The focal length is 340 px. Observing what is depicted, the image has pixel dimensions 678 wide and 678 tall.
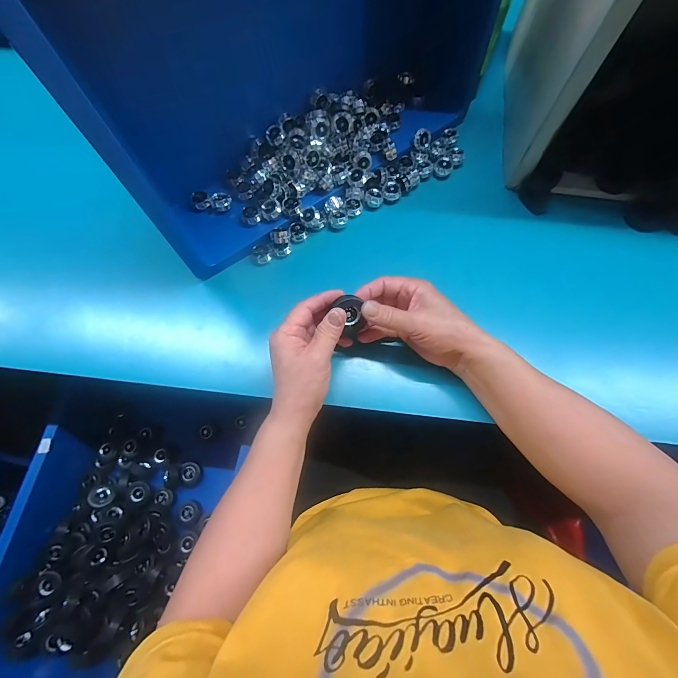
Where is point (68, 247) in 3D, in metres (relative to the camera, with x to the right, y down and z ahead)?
(-0.804, -0.273, 1.008)

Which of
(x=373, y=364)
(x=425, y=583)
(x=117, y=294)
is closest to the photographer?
(x=425, y=583)

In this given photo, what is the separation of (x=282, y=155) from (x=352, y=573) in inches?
17.76

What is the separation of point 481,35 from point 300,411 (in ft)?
1.644

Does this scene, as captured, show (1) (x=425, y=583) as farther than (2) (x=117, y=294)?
No

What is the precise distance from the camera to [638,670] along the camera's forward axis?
0.166 metres

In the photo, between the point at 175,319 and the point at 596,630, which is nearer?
the point at 596,630

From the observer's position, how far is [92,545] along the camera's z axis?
1.618ft

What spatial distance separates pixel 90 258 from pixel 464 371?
3.860 feet

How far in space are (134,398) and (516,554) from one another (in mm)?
587

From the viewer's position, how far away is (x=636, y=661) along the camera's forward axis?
171mm

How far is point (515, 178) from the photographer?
45.4cm

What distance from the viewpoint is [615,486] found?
282 millimetres

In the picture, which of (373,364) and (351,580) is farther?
(373,364)

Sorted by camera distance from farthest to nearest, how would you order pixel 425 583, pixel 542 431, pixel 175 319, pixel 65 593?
pixel 175 319 > pixel 65 593 > pixel 542 431 > pixel 425 583

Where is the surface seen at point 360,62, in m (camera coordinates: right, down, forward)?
(0.028, -0.367, 0.450)

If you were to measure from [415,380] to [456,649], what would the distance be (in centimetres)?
23.0

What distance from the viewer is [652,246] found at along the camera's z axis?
0.494 m

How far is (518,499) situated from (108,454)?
2.116ft

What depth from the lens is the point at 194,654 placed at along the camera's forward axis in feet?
0.759

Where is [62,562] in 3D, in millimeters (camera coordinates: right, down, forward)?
(-401, 324, 492)

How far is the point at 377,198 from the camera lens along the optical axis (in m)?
0.448

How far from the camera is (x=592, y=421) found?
0.294 meters
